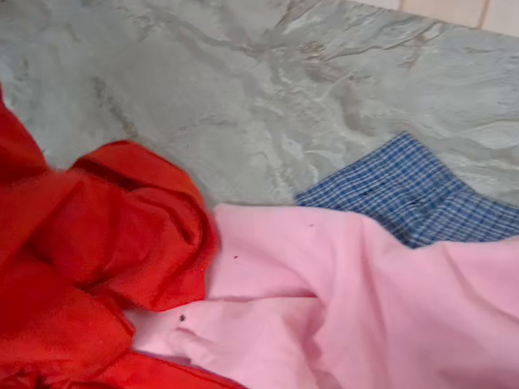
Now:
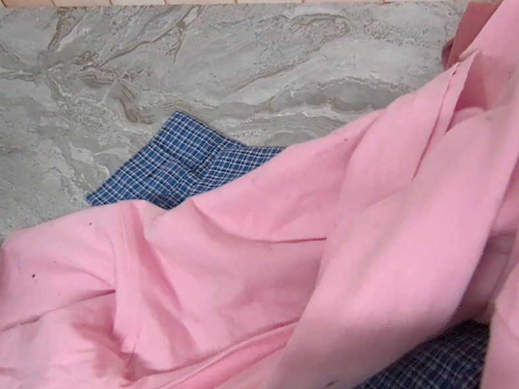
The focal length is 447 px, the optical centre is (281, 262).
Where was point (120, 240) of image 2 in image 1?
[345, 256]
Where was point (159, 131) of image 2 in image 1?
[380, 147]
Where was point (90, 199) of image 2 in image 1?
[299, 198]
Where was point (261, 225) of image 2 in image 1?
[518, 302]
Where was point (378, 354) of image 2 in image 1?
out of view
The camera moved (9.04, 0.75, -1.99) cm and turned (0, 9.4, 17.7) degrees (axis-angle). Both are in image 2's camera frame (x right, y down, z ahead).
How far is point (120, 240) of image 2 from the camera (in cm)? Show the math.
Same point in image 1: (345, 256)
Lens distortion: small
With the camera's turn undone = (345, 256) rotated by (0, -9.4, -17.7) degrees = (268, 248)
Shift in x = 268 − 120 = 148 px
Pixels from centre = 268 − 281 = -13 px
Depth = (focal length × move right − pixels from centre × move ahead) ÷ shift = (447 × 9.04 − (-13) × (-1.99)) ÷ 148 = (4040.88 − 25.87) ÷ 148 = 4015.01 ÷ 148 = 27.1 cm
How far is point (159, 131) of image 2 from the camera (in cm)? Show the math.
Same point in image 1: (380, 147)
Lens distortion: small, but non-square pixels can throw off triangulation
Depth ≈ 35.7 cm
